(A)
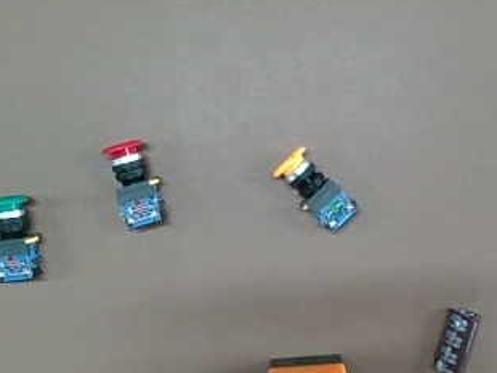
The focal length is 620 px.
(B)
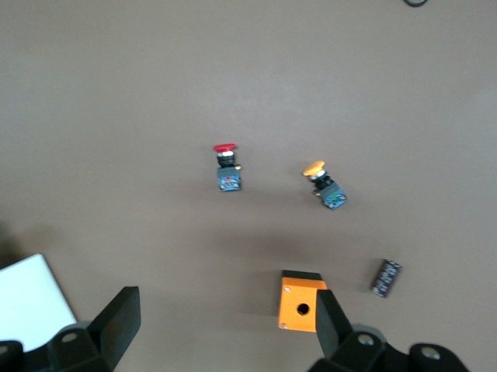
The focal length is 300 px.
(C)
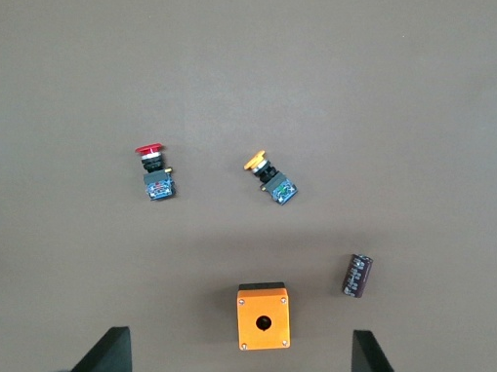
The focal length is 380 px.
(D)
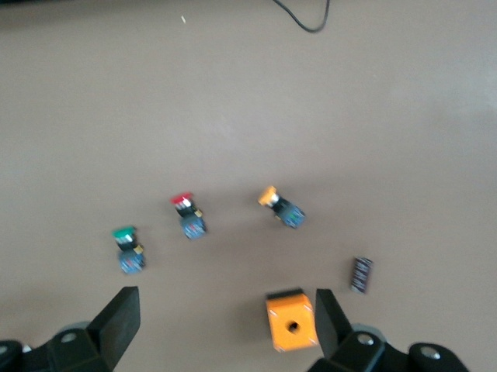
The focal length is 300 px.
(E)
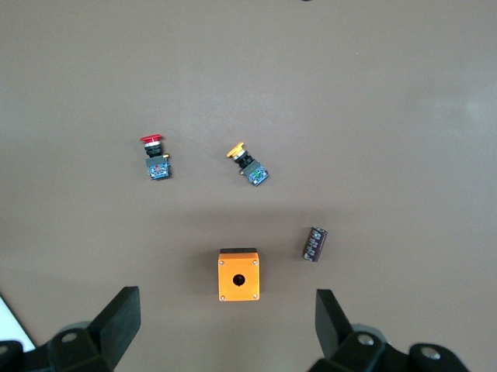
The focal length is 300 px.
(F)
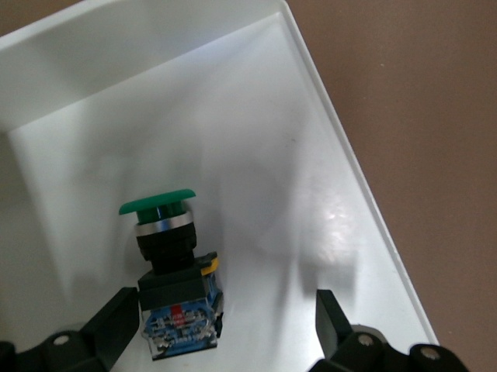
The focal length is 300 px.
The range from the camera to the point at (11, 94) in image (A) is 60.9 cm.
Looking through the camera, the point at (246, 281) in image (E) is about 53.2 cm away.
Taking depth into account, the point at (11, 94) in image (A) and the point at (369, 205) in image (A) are 35.0 cm apart.
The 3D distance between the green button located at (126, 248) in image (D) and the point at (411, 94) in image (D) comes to 58.4 cm.
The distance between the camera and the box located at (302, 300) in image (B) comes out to 49.2 cm.
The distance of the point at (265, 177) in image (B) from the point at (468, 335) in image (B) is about 47.2 cm.
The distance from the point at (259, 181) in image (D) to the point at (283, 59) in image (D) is 22.1 cm.
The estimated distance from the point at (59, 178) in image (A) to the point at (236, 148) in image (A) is 16.9 cm.
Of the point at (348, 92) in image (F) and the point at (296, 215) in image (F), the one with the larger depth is the point at (348, 92) in image (F).
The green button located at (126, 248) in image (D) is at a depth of 53.5 cm.
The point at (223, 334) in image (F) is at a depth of 16.7 cm.
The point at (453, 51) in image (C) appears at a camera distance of 55.6 cm.
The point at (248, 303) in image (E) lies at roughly 60.1 cm from the camera.
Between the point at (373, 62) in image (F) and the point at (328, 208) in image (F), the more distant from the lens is the point at (373, 62) in image (F).
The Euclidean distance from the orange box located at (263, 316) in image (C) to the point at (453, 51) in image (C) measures 48.7 cm.
